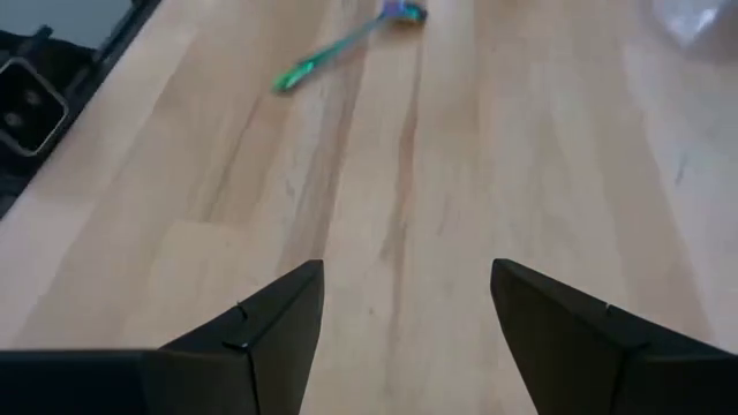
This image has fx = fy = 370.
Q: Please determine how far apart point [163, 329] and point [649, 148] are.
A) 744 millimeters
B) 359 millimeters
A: B)
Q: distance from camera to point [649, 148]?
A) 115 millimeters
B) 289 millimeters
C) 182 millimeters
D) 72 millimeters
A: B)
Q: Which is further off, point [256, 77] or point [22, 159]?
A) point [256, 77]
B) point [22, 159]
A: A)
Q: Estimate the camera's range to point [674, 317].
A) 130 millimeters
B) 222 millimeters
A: B)
